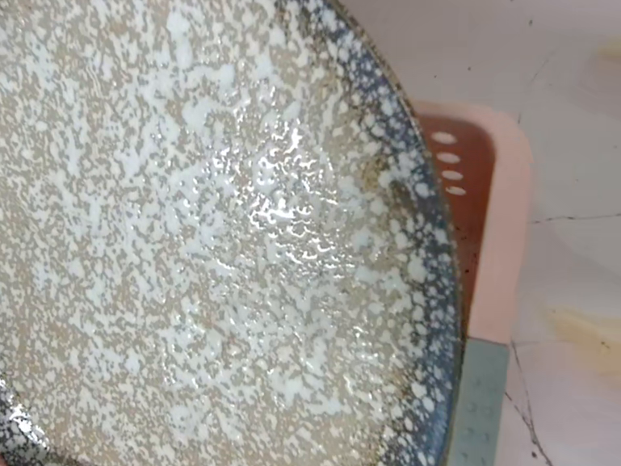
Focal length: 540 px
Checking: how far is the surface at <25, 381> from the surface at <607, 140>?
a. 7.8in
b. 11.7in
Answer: b. 11.7in
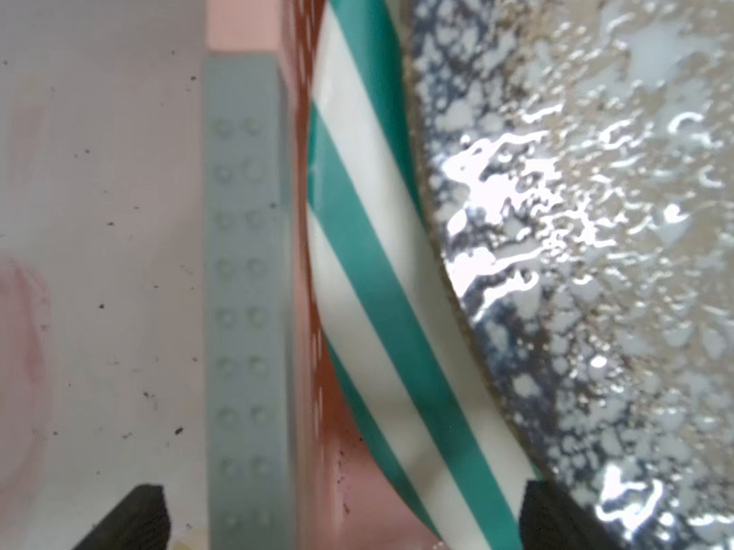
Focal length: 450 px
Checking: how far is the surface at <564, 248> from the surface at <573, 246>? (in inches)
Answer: 0.1in
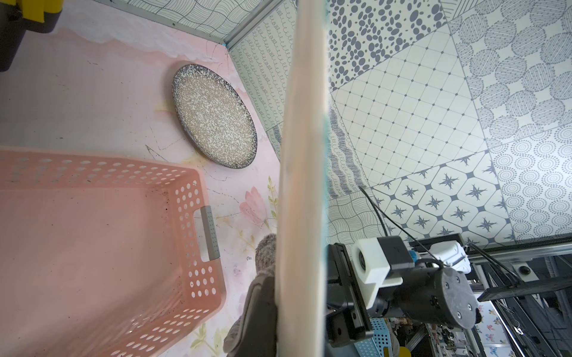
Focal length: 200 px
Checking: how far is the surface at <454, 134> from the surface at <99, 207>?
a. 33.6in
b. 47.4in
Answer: a. 33.6in
